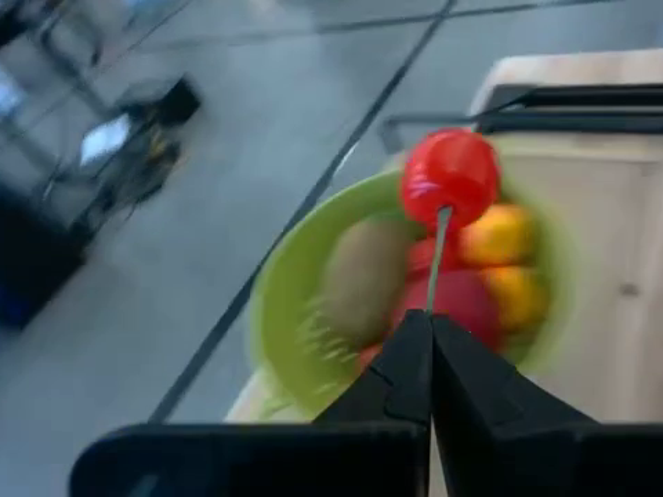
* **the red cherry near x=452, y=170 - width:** 2.4 centimeters
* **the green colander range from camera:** 26.1 centimeters
